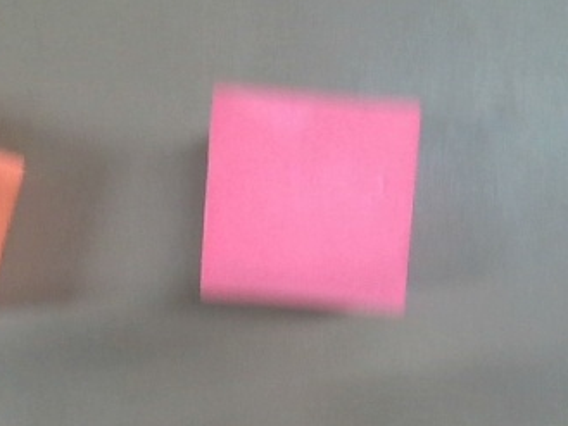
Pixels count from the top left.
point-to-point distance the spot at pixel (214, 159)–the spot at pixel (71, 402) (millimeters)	121
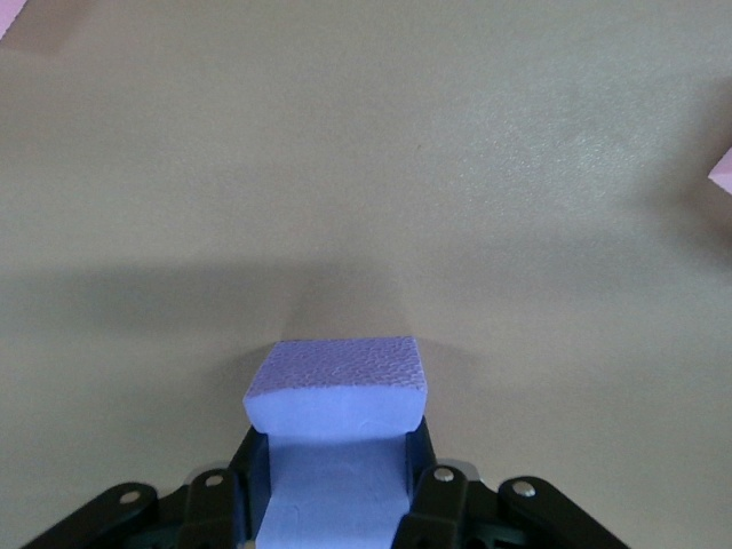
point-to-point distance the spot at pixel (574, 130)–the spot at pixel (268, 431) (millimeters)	167
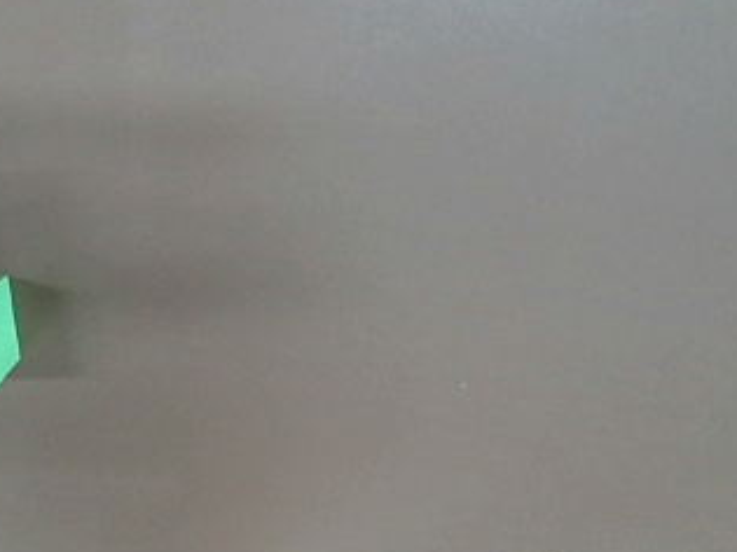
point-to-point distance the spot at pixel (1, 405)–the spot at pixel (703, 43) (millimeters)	535
